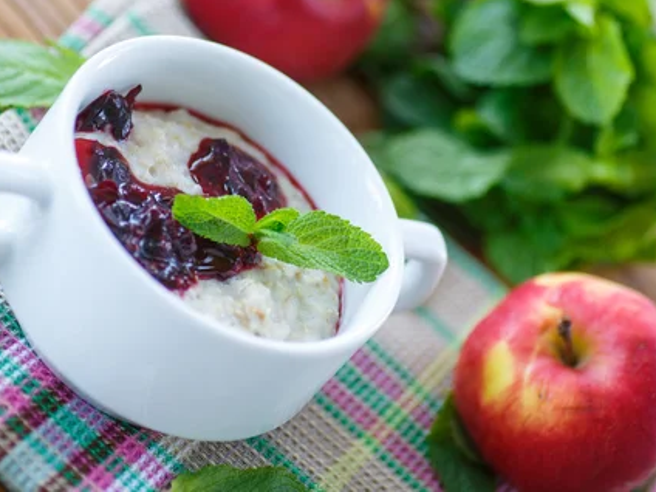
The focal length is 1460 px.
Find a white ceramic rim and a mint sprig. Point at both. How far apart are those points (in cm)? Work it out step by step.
White ceramic rim: at (167, 296), depth ≈ 38.9 cm
Mint sprig: at (285, 235), depth ≈ 42.6 cm
Gap across the image ≈ 3.3 cm
Depth gap = 42.6 - 38.9 = 3.7 cm
Distance = √(gap across the image² + depth gap²) = √(3.3² + 3.7²) = 5.0 cm
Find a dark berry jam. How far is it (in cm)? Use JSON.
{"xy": [155, 201], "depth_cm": 42.0}
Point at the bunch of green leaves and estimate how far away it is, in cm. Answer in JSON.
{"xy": [560, 96], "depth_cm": 57.9}
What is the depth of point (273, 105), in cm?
46.7
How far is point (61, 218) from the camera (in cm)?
39.4
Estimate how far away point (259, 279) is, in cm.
43.0
